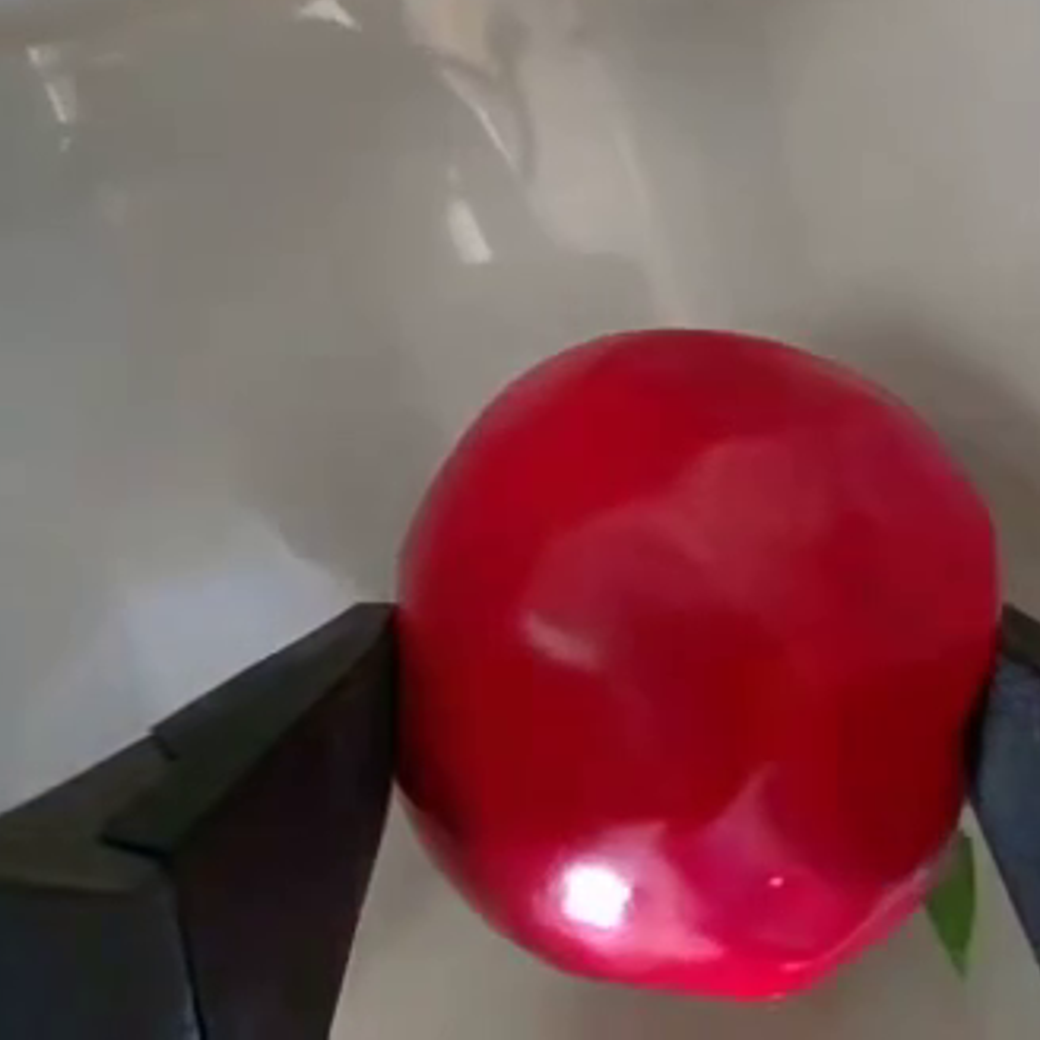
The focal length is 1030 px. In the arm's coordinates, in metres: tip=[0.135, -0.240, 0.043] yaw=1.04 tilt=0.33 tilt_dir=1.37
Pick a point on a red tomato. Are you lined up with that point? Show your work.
Red tomato: pixel (699, 661)
Going straight down, the gripper lands at: (684, 656)
Offset right in the image: about -0.007 m
Offset up in the image: about 0.008 m
Image right, in the arm's axes = (cos(yaw), sin(yaw)) = (cos(1.04), sin(1.04)) = (0.506, 0.862)
Image up, in the arm's axes = (-sin(yaw), cos(yaw)) = (-0.862, 0.506)
Move = offset right * image right + offset up * image up = -0.007 * (0.506, 0.862) + 0.008 * (-0.862, 0.506) = (-0.010, -0.002) m
New position = tip + move = (0.135, -0.240) + (-0.010, -0.002) = (0.125, -0.242) m
Length of the move = sqrt((-0.010)^2 + (-0.002)^2) = 0.010 m
Lined up (within 0.02 m)? 0.010 < 0.02, so yes
